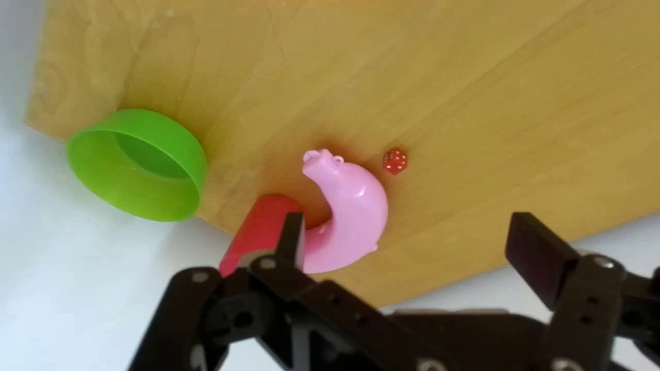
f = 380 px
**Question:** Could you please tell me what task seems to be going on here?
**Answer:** A gripper seems to be positioned over a few small, colourful objects, perhaps to pick one up.

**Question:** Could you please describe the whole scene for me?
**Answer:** A light wooden surface lies over a white background, with a pink curved object, a small red die with white dots and a red object on or over it. A round green container sits near the edge of the wood on the left. The black jaws of a gripper reach in from the bottom of the view.

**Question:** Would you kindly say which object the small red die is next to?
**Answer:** The red die is next to the pink, curved, shiny object.

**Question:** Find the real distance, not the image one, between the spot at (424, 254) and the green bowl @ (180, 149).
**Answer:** 292 mm

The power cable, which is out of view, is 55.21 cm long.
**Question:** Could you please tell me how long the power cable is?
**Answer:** The power cable is 55.21 cm long.

